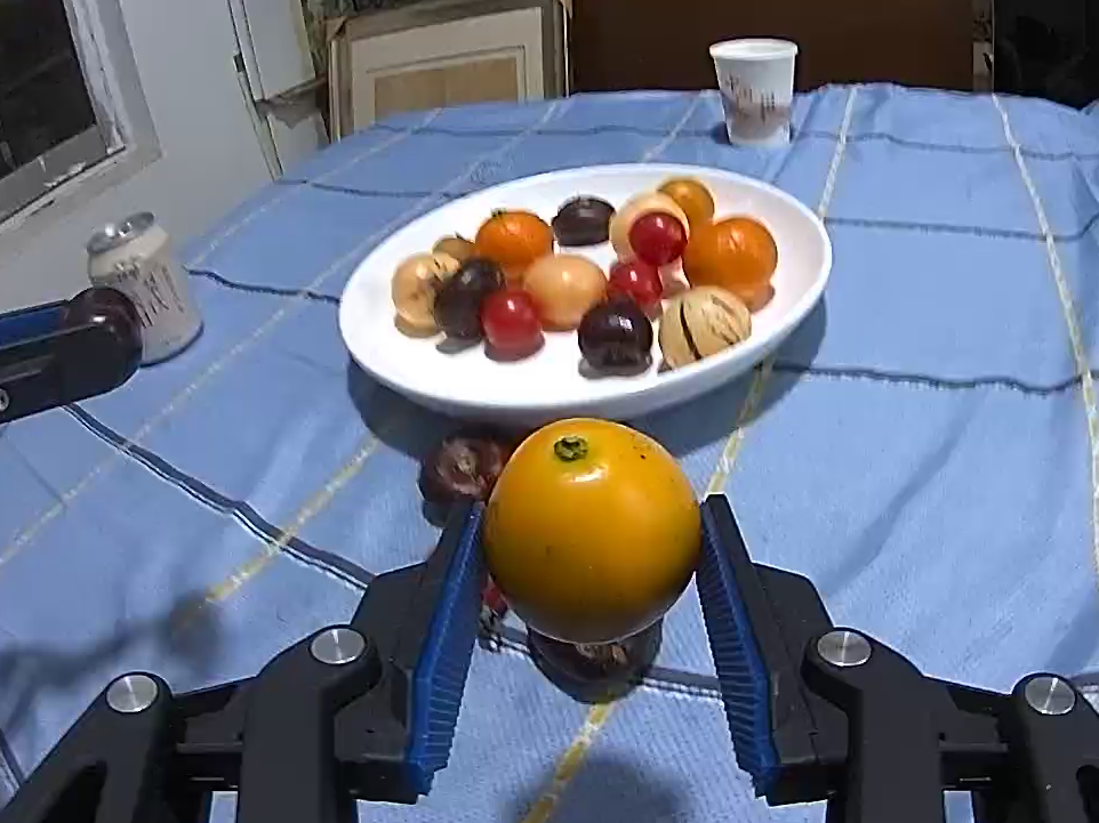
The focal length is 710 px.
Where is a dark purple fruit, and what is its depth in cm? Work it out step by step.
Position in the image: (459, 298)
Edges: (449, 336), (482, 258)
Size in pixels = √((482 - 449)² + (336 - 258)²) = 85 px
Real size ≈ 4.2 cm
Depth = focal length · real size / size in pixels = 710 · 4.2 / 85 = 35.1 cm
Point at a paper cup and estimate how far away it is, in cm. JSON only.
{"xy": [751, 66], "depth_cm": 52.4}
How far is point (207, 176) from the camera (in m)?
1.410
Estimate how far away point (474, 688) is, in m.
0.203
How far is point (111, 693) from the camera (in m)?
0.062
